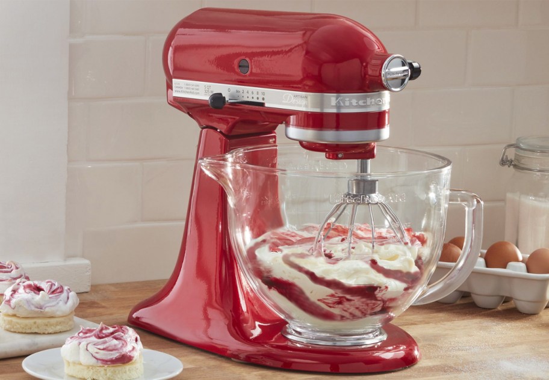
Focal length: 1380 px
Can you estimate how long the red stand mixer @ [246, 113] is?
~0.35m.

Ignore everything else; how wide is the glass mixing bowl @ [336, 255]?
~0.25m.

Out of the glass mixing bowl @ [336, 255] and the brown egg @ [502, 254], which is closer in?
The glass mixing bowl.

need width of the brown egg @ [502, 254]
~0.04m.

